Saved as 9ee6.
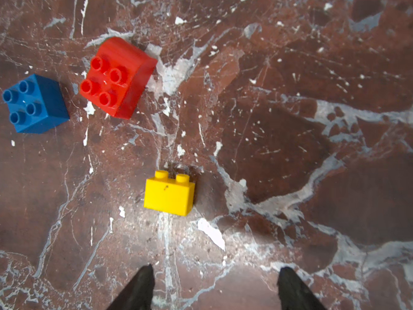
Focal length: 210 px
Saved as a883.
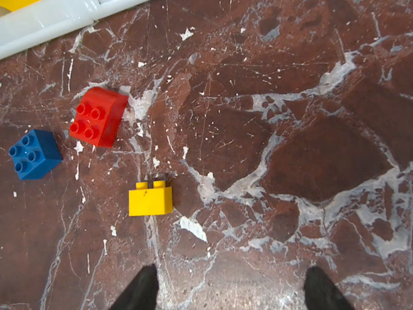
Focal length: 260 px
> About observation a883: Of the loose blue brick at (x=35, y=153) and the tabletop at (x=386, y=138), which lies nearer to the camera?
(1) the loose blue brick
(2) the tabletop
2
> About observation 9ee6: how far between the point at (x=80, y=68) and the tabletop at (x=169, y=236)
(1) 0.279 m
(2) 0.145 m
2
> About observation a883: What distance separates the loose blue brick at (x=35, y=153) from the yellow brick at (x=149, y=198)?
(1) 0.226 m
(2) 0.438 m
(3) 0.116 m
3
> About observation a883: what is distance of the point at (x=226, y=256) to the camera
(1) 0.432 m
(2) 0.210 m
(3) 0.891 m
2
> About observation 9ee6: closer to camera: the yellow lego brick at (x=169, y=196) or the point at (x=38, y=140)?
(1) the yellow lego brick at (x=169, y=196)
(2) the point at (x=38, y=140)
1
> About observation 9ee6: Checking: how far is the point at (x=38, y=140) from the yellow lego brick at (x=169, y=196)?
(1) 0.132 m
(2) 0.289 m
1
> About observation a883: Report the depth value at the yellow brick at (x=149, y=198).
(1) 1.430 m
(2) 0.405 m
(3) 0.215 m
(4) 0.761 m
3
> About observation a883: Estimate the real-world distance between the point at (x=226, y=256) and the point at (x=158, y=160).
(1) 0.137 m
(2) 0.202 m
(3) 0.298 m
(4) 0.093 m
4
